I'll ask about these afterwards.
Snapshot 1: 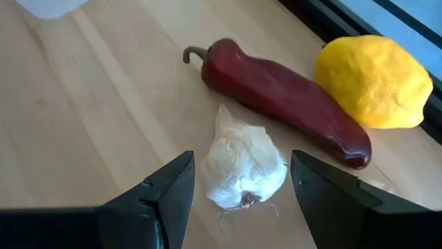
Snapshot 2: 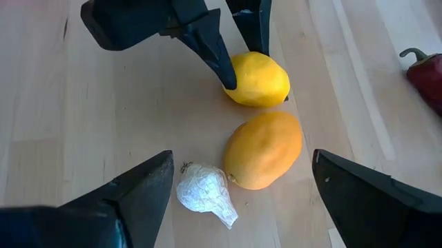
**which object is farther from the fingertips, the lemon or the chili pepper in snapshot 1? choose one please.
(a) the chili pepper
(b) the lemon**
(b) the lemon

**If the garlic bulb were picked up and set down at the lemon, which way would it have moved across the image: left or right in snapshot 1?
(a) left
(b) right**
(b) right

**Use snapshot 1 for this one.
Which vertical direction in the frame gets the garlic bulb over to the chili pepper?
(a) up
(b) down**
(a) up

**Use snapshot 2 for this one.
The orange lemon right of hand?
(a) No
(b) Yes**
(b) Yes

